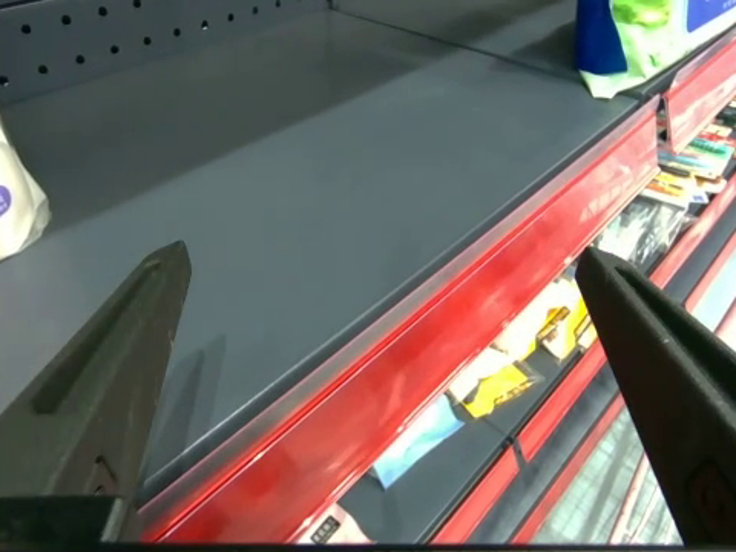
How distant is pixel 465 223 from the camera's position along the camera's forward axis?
0.808ft

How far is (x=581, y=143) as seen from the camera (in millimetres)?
296

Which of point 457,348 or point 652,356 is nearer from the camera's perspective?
point 652,356

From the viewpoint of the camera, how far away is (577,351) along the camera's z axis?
73.6cm

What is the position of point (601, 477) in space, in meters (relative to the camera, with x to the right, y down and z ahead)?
(0.497, 0.429, 1.056)

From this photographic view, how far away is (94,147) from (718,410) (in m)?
0.309

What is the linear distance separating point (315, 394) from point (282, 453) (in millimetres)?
22

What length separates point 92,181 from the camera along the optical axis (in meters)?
0.256

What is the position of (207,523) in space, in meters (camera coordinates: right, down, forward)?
(-0.049, 0.076, 0.148)

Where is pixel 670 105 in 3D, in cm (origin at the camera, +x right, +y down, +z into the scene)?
(19.7, -11.2, 32.8)

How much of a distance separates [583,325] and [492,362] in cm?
16.4

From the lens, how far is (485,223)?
0.242 meters

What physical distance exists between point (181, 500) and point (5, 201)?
151 millimetres

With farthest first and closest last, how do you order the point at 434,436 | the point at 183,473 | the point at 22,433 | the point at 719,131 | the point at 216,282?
the point at 719,131 → the point at 434,436 → the point at 216,282 → the point at 183,473 → the point at 22,433

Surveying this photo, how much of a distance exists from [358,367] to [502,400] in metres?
0.556

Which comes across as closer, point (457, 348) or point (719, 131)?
point (457, 348)

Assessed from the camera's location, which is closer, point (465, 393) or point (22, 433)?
point (22, 433)

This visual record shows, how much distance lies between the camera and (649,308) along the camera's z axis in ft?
0.335

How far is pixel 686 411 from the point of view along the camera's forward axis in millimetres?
85

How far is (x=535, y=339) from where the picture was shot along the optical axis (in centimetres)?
73.2

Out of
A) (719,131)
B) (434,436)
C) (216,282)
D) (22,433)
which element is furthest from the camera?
(719,131)

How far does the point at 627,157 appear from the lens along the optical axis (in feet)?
1.024

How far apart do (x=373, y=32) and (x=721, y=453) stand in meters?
0.423
